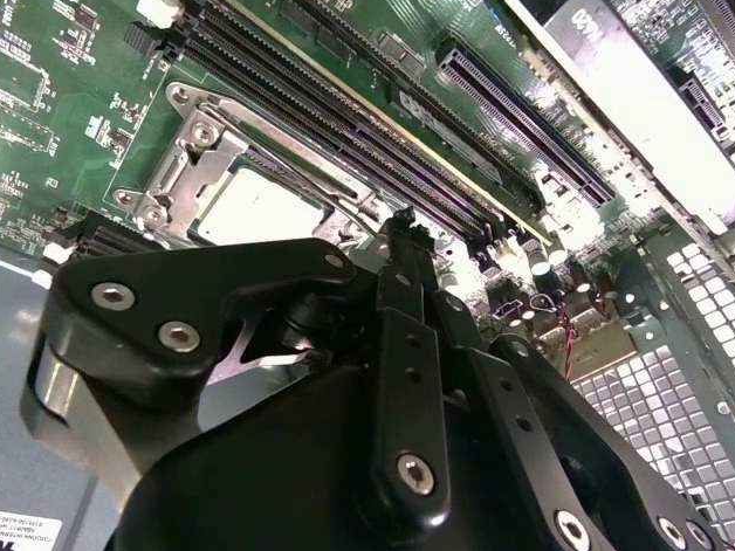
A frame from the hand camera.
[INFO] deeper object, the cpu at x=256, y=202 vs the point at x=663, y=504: The cpu at x=256, y=202.
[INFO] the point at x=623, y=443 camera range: 94 millimeters.
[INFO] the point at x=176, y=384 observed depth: 69 millimeters.
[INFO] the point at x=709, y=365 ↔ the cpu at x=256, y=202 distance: 188 millimeters.
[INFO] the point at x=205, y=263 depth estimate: 89 millimeters.
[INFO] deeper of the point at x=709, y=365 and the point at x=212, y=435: The point at x=709, y=365.
